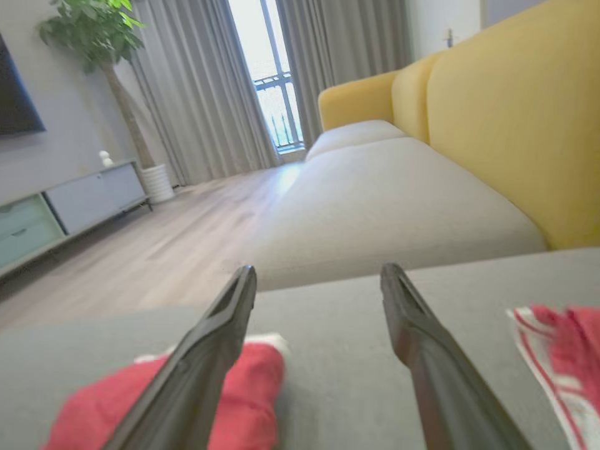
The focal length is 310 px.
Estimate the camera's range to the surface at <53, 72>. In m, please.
2.63 m
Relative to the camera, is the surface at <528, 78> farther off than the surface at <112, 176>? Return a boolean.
false
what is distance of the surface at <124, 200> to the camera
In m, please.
2.68 m
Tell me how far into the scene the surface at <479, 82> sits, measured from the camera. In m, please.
0.76 m
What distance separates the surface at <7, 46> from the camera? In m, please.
2.29 m
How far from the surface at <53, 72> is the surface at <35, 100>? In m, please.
0.35 m
